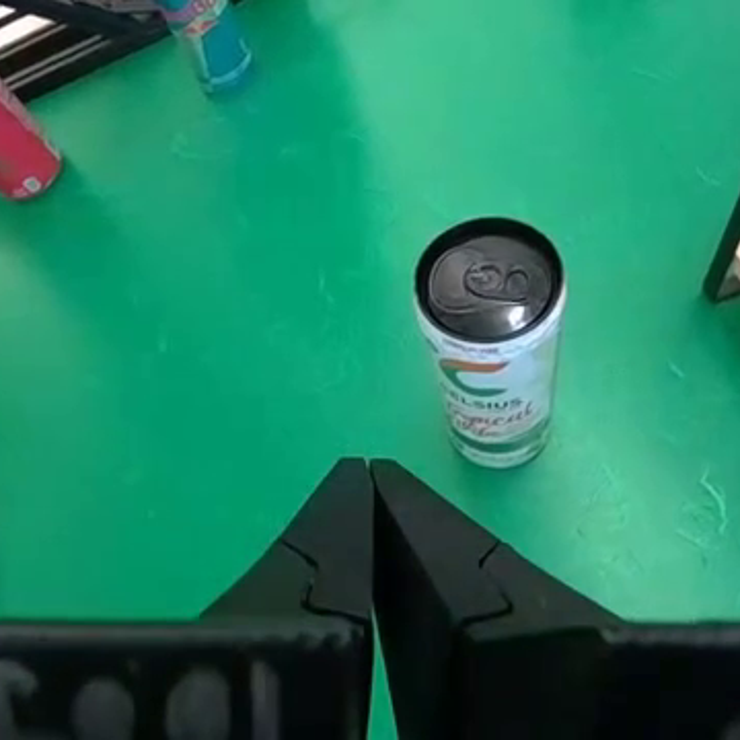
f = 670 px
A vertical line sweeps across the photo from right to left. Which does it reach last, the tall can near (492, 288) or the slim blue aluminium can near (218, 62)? the slim blue aluminium can
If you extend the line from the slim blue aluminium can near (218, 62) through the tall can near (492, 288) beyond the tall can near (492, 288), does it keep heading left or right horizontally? right
